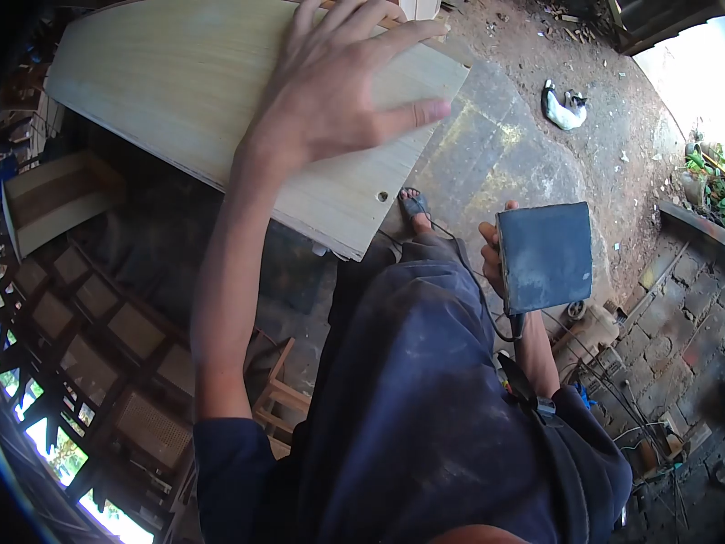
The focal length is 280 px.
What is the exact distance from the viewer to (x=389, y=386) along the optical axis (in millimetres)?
281

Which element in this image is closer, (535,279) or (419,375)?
(535,279)

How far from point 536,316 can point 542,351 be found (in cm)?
5.9

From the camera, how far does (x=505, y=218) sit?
0.776 ft

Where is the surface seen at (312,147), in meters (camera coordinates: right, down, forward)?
(-0.032, -0.076, 0.158)

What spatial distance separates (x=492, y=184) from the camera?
3.948 feet

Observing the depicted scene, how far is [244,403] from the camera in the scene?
256 millimetres

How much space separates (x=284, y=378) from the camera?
77.83 inches

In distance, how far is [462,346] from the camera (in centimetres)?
37.2

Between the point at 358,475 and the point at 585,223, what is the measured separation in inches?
12.75

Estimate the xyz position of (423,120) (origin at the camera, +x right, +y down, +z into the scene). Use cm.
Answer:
(3.9, -10.0, 16.2)

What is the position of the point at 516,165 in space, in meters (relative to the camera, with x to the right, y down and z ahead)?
(0.742, -0.521, 1.134)

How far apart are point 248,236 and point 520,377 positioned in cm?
35.7

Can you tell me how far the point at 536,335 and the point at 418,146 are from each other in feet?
1.132

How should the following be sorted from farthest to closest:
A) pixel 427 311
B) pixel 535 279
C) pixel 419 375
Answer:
pixel 427 311 > pixel 419 375 > pixel 535 279

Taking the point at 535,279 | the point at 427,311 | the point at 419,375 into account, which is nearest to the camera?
the point at 535,279

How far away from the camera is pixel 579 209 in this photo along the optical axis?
0.217 meters

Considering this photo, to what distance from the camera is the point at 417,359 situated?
32.9 cm

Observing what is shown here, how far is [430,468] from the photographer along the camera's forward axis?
0.185 m

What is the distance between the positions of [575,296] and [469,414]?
6.60 inches

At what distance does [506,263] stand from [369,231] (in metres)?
0.139

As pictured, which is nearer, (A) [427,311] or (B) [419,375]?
(B) [419,375]
